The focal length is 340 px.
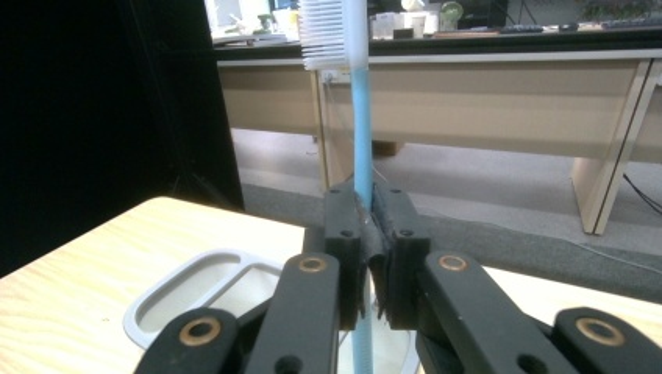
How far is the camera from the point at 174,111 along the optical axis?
131.0 cm

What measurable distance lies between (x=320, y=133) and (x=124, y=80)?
84.6cm

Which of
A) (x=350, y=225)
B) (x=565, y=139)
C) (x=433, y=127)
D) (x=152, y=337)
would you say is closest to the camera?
(x=350, y=225)

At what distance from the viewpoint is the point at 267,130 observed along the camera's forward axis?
1.861 metres

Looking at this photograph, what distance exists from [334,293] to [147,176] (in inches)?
58.39

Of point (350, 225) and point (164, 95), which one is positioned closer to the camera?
point (350, 225)

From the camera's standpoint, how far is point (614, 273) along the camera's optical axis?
1.199 meters

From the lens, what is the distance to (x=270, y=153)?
2.517 metres

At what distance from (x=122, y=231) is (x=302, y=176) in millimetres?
1656

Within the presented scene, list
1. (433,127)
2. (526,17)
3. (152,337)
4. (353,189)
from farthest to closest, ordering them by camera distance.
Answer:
(526,17) > (433,127) > (152,337) > (353,189)

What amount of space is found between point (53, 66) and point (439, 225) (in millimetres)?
1541

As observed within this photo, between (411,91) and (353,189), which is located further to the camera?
(411,91)

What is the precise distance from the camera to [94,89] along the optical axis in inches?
44.57

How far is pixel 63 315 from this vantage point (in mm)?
335

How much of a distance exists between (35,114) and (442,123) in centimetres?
142.9

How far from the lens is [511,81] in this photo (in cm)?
125.6

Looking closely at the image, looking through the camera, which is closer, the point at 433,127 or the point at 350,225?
the point at 350,225

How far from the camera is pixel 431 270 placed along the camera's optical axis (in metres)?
0.070

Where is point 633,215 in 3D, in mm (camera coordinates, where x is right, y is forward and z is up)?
(1320, 1470, -127)

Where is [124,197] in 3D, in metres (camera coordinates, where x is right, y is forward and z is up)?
(-0.782, 1.279, -0.039)

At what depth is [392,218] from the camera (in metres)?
0.086

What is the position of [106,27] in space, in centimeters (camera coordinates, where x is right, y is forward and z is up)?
(-75.5, 113.8, 54.1)

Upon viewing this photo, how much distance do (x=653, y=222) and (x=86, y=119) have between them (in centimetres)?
223.3
